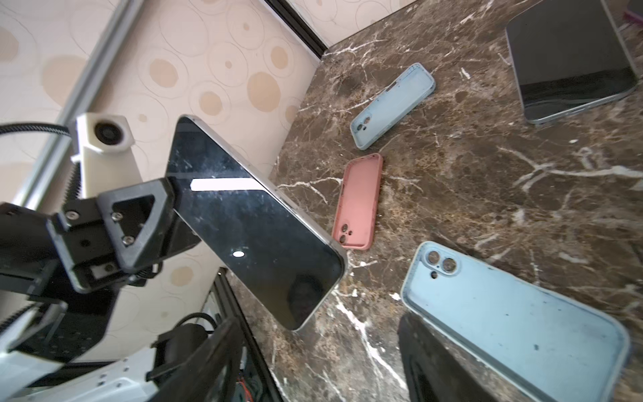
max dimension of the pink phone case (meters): 0.151
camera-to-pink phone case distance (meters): 0.355
